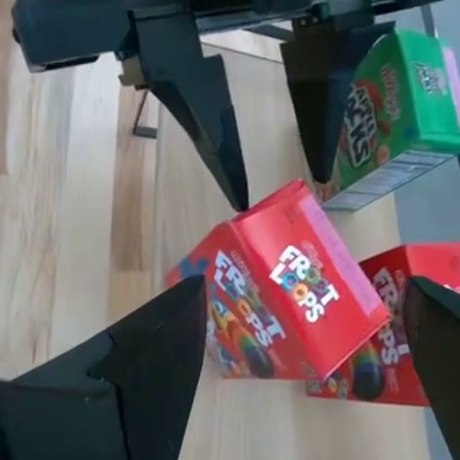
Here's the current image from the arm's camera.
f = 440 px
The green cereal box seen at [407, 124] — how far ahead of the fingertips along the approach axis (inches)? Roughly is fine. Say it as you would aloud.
Six inches.
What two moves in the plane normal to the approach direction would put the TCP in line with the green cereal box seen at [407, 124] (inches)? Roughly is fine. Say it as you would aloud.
Right by three inches / up by one inch.
